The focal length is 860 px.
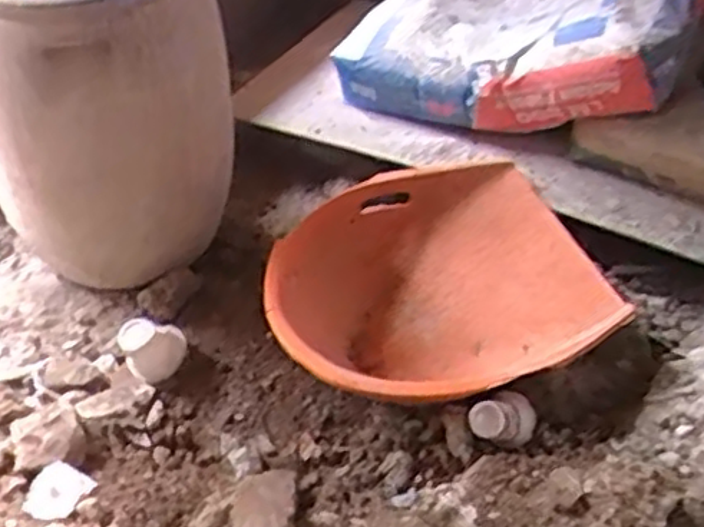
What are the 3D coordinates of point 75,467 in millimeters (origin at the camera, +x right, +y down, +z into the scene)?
(-341, 251, 1048)

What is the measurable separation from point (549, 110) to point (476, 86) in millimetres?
119

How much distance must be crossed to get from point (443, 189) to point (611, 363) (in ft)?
1.113

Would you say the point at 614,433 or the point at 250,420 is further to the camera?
the point at 250,420

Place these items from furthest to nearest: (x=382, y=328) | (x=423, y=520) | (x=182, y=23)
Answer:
(x=382, y=328), (x=182, y=23), (x=423, y=520)

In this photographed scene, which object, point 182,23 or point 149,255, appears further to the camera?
point 149,255

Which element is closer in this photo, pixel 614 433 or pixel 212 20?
pixel 614 433

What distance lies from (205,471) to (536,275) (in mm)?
494

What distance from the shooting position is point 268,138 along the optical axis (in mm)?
1539

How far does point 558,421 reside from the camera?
1.052m

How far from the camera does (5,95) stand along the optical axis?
3.415ft

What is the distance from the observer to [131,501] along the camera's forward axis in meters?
1.040

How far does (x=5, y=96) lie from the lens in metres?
1.042

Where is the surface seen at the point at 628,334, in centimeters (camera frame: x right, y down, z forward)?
(36.0, 9.2, 114.0)

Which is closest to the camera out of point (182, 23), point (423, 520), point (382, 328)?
point (423, 520)

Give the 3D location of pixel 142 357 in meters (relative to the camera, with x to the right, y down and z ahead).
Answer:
(-0.294, 0.132, 1.193)

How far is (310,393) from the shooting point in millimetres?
1191

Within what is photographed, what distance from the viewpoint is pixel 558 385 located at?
1.072 meters

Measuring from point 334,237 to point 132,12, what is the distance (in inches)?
18.57

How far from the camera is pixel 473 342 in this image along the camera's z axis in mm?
1148

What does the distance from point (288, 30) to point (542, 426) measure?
3.191 feet

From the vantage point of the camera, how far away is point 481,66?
1266 millimetres

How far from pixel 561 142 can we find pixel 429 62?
239 mm
